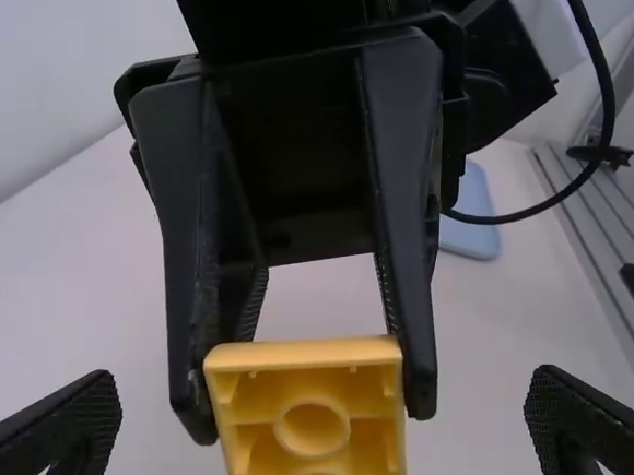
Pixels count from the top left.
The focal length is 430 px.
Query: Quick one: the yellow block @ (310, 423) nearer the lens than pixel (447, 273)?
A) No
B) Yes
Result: B
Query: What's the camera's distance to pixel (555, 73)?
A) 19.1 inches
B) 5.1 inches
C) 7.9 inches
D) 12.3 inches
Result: C
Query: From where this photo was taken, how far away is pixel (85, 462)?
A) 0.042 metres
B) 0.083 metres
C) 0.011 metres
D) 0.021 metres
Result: B
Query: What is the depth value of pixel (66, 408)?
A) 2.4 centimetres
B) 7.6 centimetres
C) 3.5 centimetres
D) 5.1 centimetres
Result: B
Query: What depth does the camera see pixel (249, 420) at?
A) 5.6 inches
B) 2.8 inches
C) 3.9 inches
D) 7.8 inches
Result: B
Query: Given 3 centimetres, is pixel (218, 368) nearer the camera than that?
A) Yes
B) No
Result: B
